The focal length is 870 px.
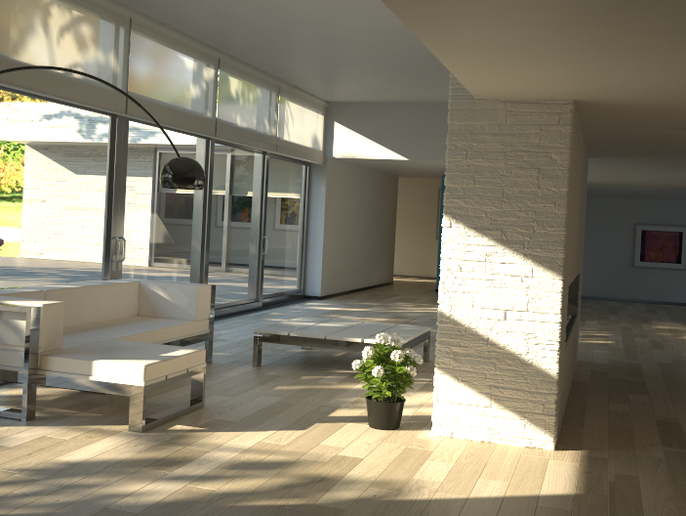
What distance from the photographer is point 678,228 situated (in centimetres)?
1609

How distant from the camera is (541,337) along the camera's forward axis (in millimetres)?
4876

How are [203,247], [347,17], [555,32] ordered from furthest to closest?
1. [203,247]
2. [347,17]
3. [555,32]

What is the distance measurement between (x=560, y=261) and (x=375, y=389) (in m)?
1.29

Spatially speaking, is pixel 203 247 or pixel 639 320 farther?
pixel 639 320

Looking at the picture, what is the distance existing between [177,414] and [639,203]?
13.1 m

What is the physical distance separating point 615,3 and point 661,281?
14.4 metres

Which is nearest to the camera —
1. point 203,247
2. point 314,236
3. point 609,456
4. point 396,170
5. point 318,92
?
point 609,456

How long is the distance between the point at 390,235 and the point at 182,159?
12.4m

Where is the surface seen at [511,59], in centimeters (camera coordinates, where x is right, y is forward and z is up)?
(73, 374, 86)

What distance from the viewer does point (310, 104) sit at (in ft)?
41.3

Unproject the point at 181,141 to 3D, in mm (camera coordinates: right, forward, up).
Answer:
(-1699, 9018, 1223)

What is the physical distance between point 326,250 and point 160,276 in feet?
16.5

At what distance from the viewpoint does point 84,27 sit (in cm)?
713

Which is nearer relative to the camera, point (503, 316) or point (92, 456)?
point (92, 456)

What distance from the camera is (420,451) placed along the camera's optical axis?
471 cm

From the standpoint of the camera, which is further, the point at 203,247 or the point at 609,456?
the point at 203,247

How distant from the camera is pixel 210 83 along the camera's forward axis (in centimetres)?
943

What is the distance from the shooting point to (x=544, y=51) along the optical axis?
11.6 feet

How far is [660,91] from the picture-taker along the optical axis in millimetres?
4386

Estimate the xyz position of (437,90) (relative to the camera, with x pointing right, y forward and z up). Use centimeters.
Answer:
(127, 1161, 225)

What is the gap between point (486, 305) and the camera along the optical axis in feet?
16.3

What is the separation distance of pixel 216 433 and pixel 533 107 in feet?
8.35
